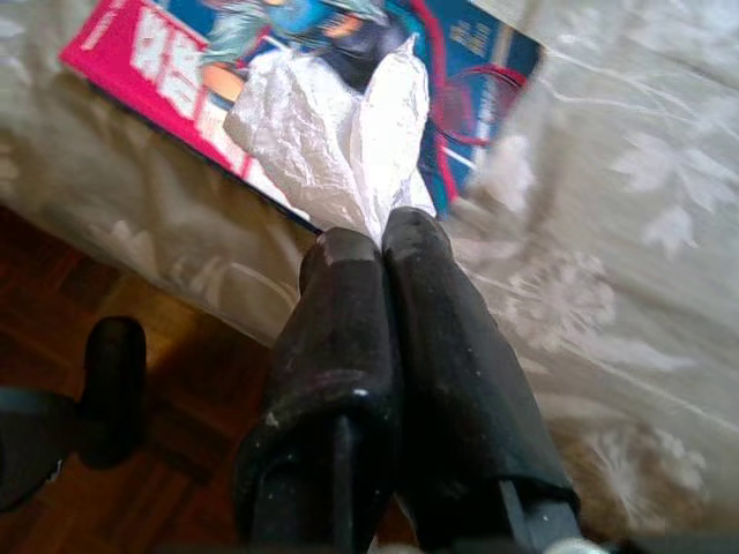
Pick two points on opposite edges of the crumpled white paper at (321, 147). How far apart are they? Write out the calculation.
True size ≈ 4.1 cm
Endpoints: (251, 155), (420, 138)
Size in the image = √((420 − 251)² + (155 − 138)²) = 170 px
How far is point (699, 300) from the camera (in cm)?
26.1
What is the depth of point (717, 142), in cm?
26.2
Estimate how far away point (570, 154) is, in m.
0.253
